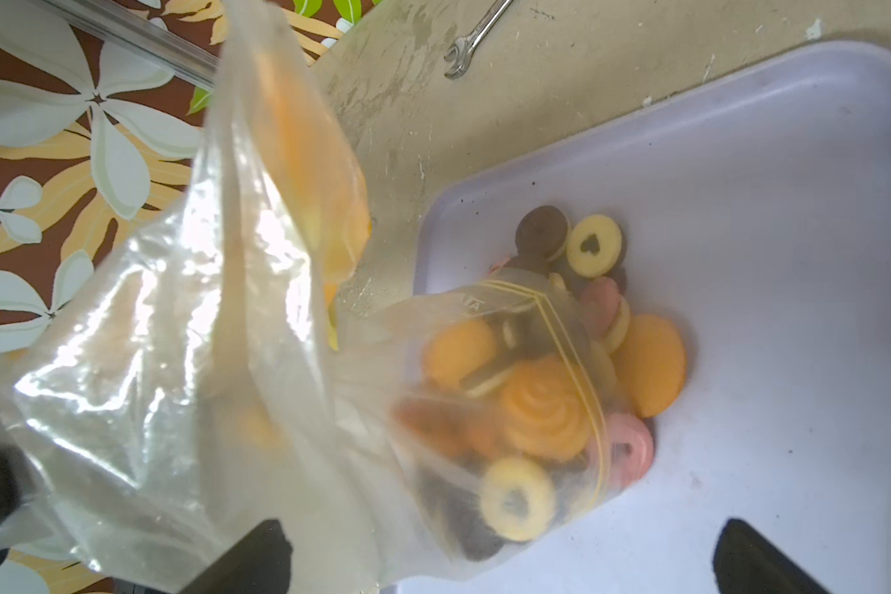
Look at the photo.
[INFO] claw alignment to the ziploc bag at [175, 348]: left: 0.08 metres, up: 0.03 metres
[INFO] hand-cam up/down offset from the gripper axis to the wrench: up: 0.10 metres
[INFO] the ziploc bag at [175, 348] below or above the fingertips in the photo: above
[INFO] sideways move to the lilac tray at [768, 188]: right: 0.11 metres
